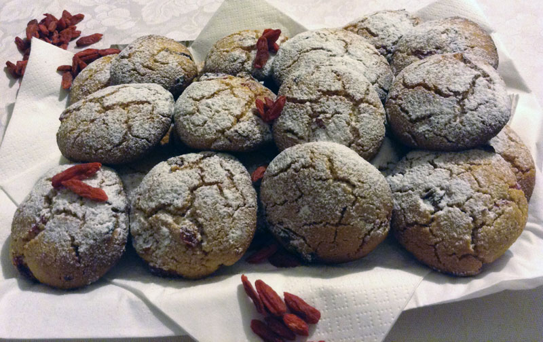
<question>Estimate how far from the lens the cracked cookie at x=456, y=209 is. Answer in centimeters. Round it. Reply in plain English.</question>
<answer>Measured from the camera, the cracked cookie at x=456, y=209 is 22 centimeters away.</answer>
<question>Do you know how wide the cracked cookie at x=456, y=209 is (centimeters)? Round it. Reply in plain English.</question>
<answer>The width of the cracked cookie at x=456, y=209 is 6 centimeters.</answer>
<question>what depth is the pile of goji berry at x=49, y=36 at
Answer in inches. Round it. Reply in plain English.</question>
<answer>From where the picture was taken, the pile of goji berry at x=49, y=36 is about 14 inches away.</answer>
